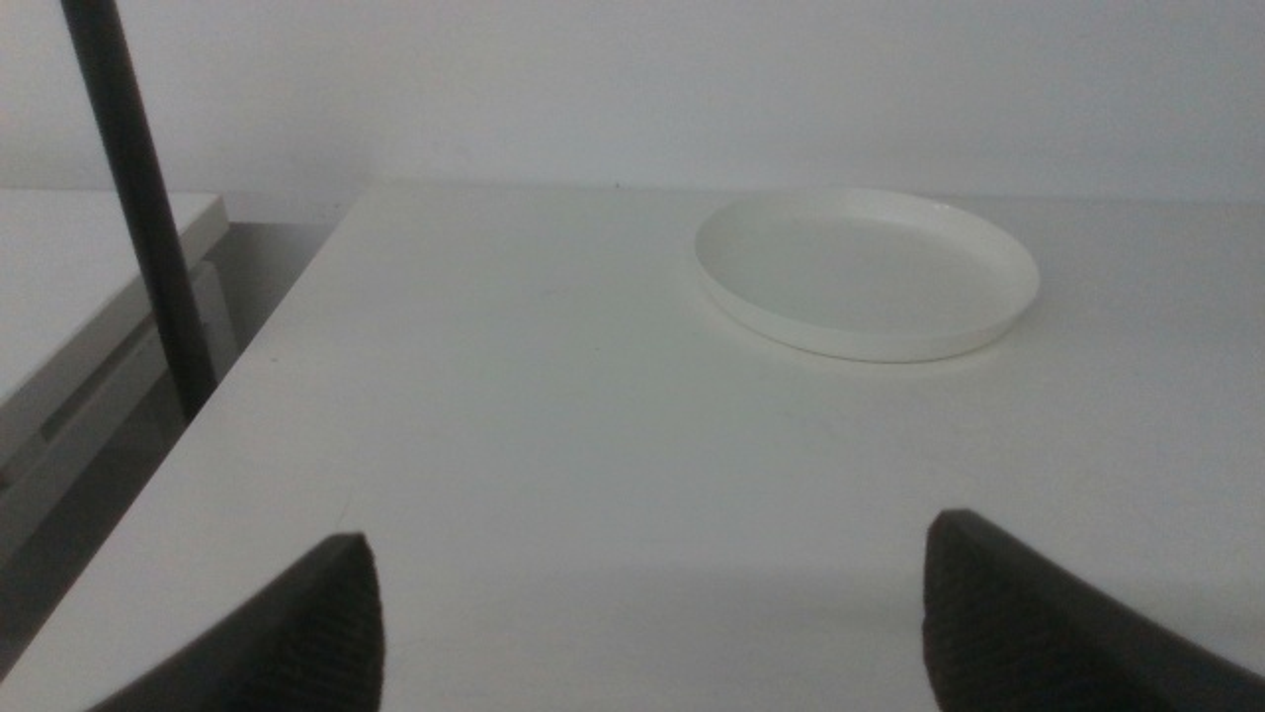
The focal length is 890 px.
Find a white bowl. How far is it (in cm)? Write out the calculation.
Position in the image: (866, 267)
Edge pixels: (696, 254), (1034, 296)
Size in the image = √((1034 − 696)² + (296 − 254)²) = 341 px
Physical size ≈ 18.1 cm
Distance = focal length × physical size / size in the image = 890 × 18.1 / 341 = 47.2 cm
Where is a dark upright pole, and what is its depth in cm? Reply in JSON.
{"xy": [137, 198], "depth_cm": 38.4}
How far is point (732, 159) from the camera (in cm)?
61.2
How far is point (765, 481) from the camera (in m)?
0.362
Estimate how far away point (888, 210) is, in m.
0.569
